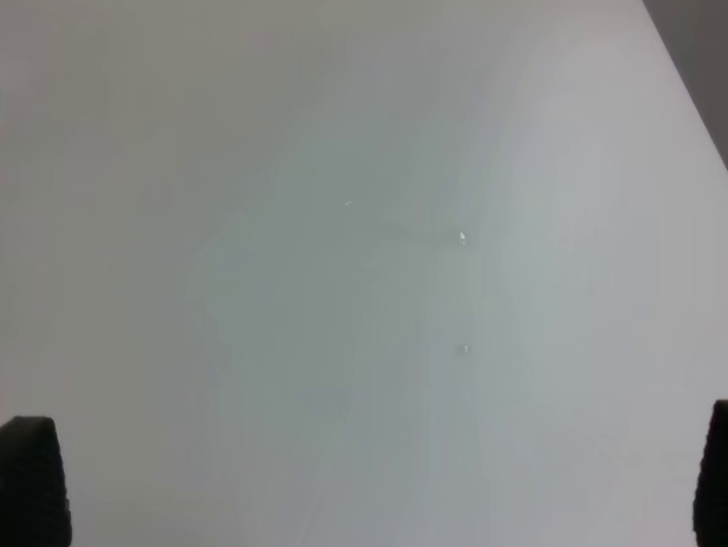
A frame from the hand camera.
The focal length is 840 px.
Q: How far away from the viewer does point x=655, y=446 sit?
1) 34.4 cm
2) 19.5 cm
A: 1
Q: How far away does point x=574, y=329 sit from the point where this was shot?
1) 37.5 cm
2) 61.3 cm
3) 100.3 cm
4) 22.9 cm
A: 1
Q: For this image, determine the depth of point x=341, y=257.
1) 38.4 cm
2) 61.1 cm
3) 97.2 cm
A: 1
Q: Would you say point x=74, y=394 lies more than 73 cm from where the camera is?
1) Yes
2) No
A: 2
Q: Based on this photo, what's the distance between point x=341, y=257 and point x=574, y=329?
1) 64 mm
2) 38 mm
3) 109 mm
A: 3
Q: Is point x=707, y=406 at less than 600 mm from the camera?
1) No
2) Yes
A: 2
